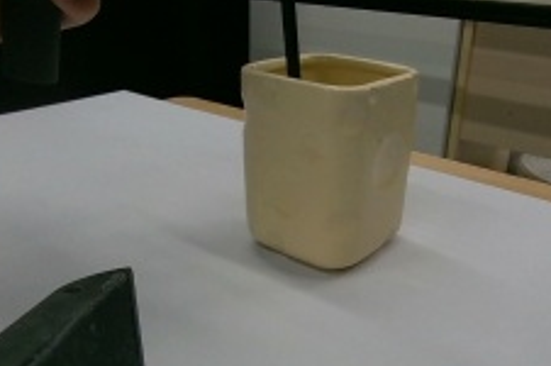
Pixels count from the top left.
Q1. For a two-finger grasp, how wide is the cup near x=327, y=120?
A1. Approx. 3.8 in.

